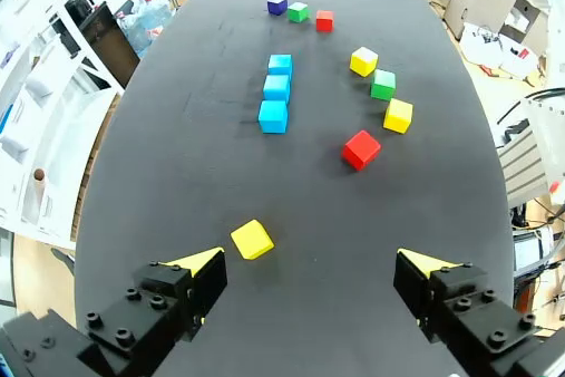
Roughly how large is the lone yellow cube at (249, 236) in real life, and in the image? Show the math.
Actual span ≈ 3.5 cm
Edge pixels: (243, 226), (261, 256)
Apparent span = √((261 - 243)² + (256 - 226)²) = 35 px
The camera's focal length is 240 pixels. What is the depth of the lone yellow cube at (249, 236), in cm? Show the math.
Distance from the camera = focal length × actual span / apparent span = 240 × 3.5 / 35 = 24.0 cm
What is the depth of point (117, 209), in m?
0.259
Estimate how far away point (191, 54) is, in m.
0.375
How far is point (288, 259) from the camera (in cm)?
24.0
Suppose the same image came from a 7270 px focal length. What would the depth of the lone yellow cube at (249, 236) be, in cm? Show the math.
Distance from the camera = focal length × actual span / apparent span = 7270 × 3.5 / 35 = 727.0 cm
